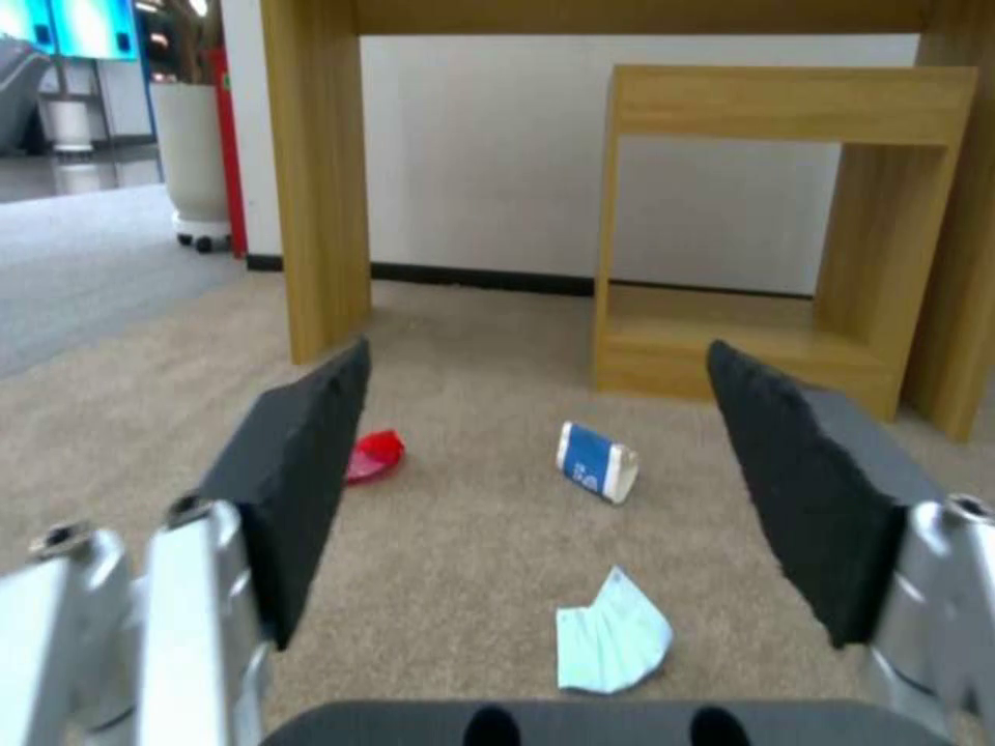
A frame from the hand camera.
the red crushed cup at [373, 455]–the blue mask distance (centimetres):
43
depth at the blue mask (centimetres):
52
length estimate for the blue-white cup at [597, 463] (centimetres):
13
